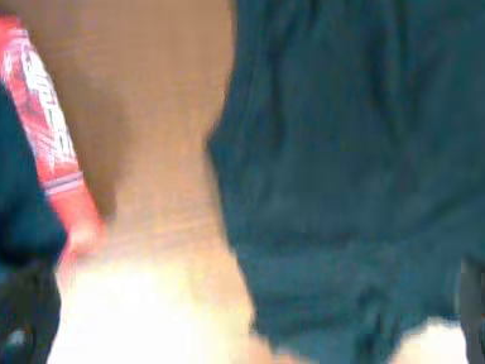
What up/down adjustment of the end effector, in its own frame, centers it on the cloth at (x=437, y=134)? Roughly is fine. Move 8 centimeters down.
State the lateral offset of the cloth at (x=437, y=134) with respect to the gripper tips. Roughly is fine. 15 centimeters to the right, approximately.
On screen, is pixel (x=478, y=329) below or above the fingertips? Pixel (x=478, y=329) appears below the fingertips in the photo.
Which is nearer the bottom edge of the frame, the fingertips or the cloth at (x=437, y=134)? The fingertips are closer to the bottom edge than the cloth at (x=437, y=134).
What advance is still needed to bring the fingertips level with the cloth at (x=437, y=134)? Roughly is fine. Around 24 centimeters forward.
